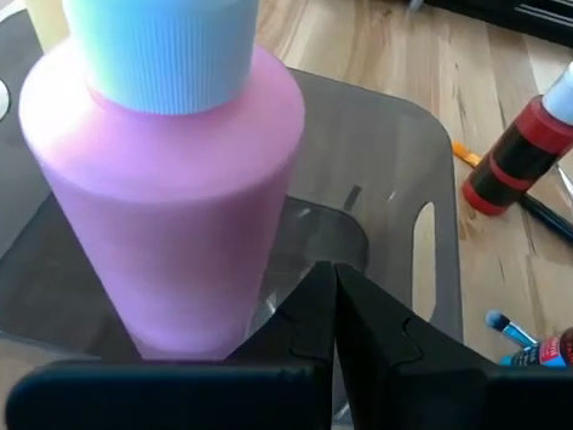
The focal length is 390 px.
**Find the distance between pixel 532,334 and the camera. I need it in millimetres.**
213 mm

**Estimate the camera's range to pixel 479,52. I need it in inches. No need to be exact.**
15 in

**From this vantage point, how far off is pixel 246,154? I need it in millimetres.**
65 mm

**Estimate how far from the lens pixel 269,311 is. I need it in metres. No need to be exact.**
0.20 m

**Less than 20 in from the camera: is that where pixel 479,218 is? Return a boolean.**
true

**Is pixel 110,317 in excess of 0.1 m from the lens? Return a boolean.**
true

